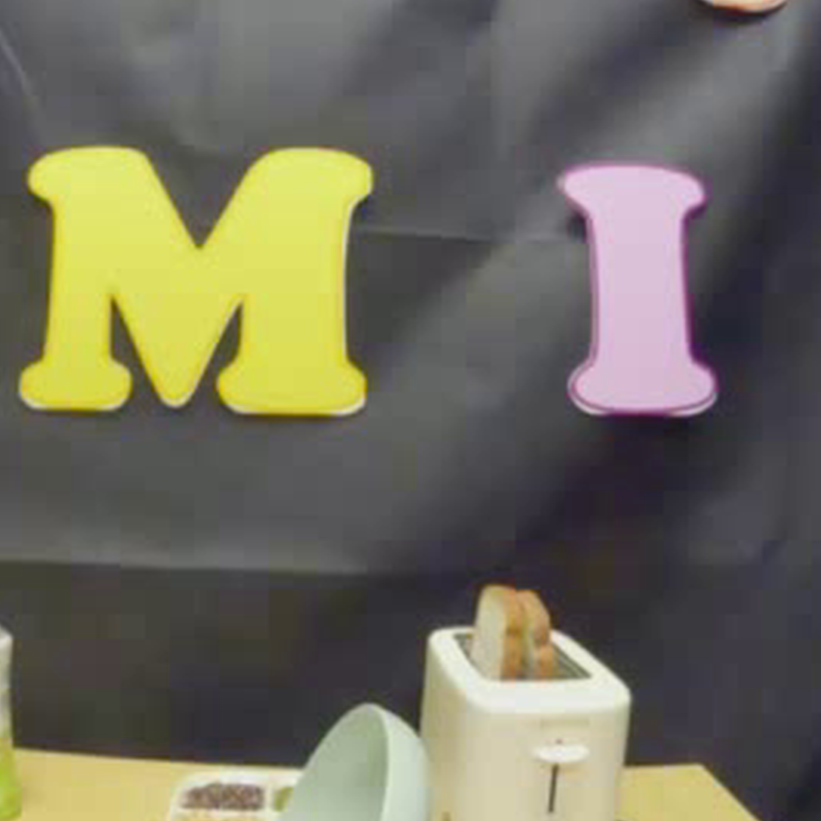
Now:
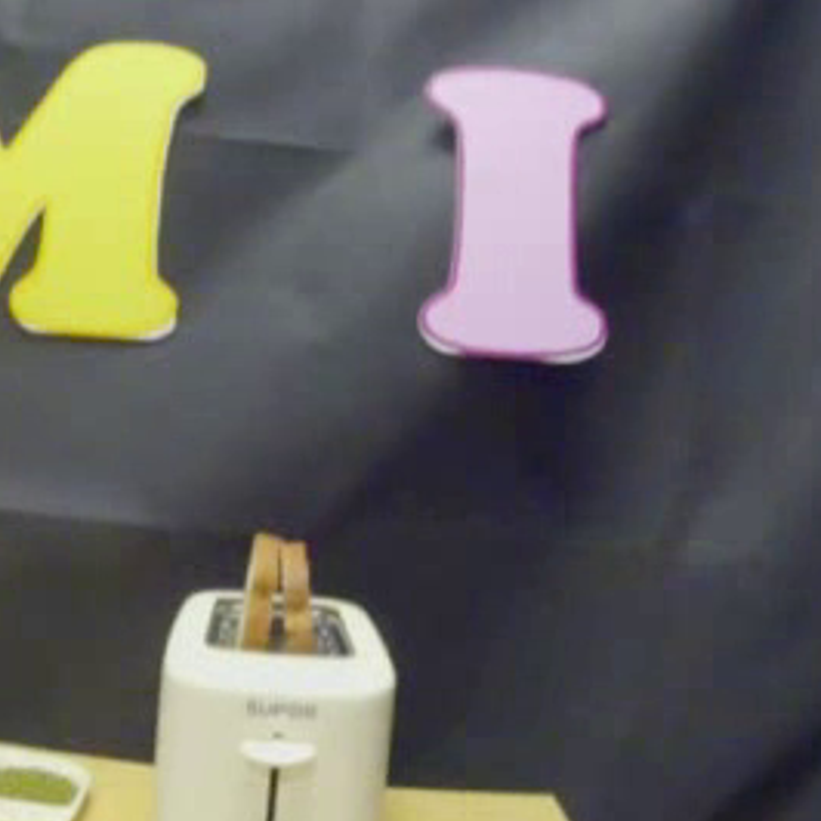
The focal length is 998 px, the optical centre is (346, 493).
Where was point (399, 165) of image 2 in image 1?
[539, 250]
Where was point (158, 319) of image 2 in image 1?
[351, 397]
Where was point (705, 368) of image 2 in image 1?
[789, 408]
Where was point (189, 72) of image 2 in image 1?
[359, 176]
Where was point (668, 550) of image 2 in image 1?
[769, 561]
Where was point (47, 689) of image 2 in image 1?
[283, 717]
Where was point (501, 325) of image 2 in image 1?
[635, 388]
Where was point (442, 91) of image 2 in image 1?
[573, 184]
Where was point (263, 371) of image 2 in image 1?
[442, 436]
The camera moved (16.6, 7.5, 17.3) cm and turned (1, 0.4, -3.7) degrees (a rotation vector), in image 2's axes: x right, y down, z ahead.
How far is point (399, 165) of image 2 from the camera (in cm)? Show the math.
Same point in image 1: (539, 250)
Lens distortion: too large to triangulate
Depth by eye: about 84.7 cm
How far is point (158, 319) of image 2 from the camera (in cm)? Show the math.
Same point in image 1: (351, 397)
Lens distortion: too large to triangulate
Depth by eye: about 83.9 cm
